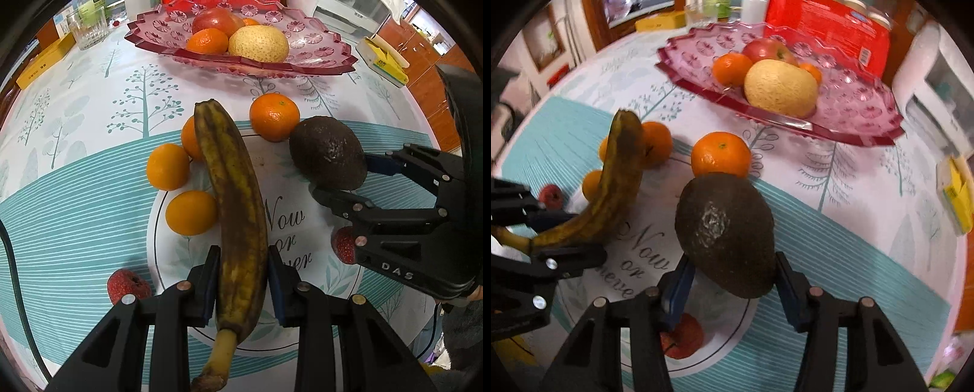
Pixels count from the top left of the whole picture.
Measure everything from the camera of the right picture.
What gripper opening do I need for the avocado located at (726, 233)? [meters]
Approx. 0.051 meters.
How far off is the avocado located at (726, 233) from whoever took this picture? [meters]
Approx. 0.083 meters.
